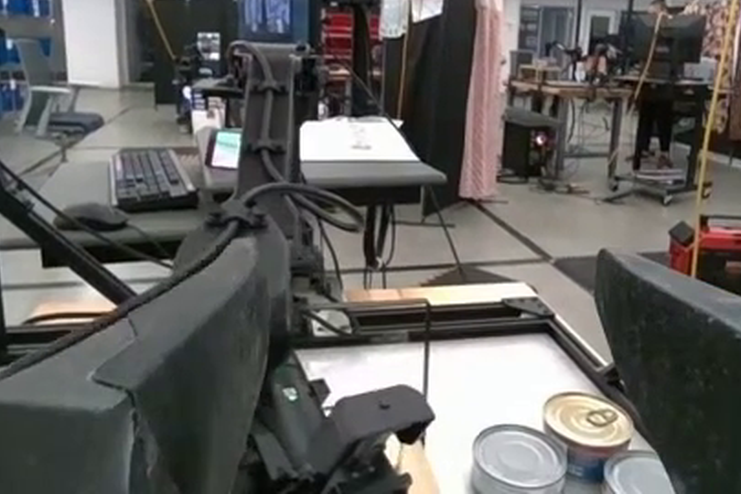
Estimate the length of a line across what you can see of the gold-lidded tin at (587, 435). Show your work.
Real size ≈ 7.6 cm
Edge pixels: (546, 406), (613, 454)
Apparent size = sqrt((613 - 546)^2 + (454 - 406)^2) = 82 px
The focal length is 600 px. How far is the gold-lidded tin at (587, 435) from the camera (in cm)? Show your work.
Distance from the camera = focal length * real size / apparent size = 600 * 7.6 / 82 = 55.6 cm
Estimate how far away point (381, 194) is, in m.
1.155
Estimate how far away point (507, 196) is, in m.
4.791
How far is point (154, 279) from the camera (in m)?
1.003
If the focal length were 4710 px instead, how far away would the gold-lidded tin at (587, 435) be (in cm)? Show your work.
Distance from the camera = focal length * real size / apparent size = 4710 * 7.6 / 82 = 436.5 cm
